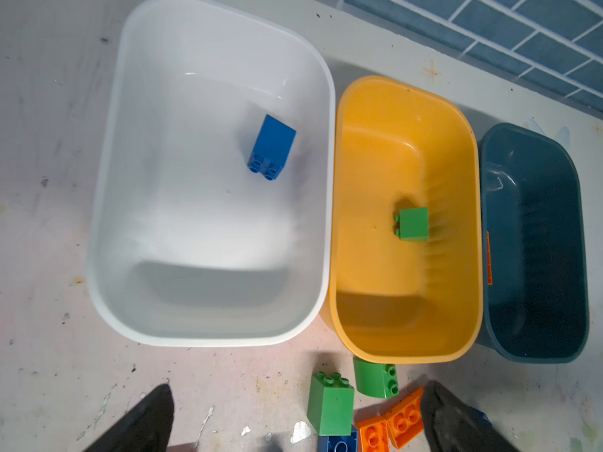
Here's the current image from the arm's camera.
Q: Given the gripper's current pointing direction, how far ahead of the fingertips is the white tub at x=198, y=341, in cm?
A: Approximately 6.2 centimeters.
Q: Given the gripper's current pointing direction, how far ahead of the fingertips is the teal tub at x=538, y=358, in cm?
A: Approximately 12.0 centimeters.
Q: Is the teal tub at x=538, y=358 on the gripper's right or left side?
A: Right.
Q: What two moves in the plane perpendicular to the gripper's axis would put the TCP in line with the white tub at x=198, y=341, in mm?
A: 64 millimeters to the left and 41 millimeters down.
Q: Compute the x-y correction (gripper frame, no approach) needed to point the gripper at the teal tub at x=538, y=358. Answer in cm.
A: 25.2 centimeters to the right and 12.9 centimeters down.
